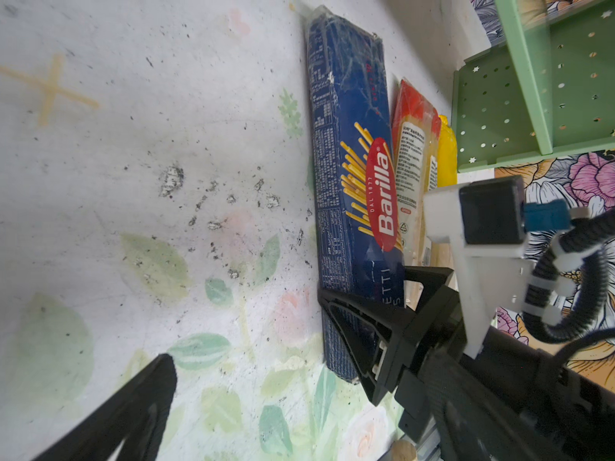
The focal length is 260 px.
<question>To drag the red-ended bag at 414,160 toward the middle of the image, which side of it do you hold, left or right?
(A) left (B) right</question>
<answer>A</answer>
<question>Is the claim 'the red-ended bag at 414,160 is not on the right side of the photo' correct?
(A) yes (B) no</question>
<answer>B</answer>
